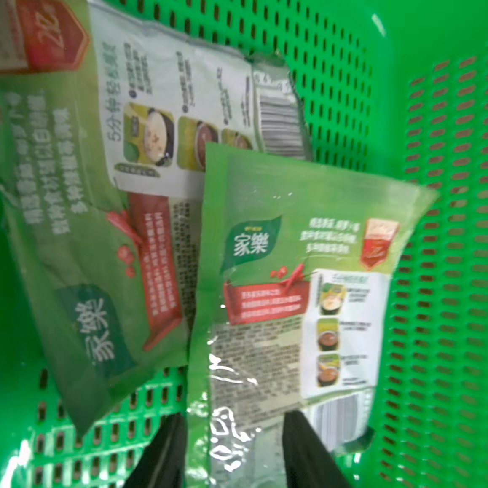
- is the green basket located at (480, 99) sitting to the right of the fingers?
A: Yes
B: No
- A
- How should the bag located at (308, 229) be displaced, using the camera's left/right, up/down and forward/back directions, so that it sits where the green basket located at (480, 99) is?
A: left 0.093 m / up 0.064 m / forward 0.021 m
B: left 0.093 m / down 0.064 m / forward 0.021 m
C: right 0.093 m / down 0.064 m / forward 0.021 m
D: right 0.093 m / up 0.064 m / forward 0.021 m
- D
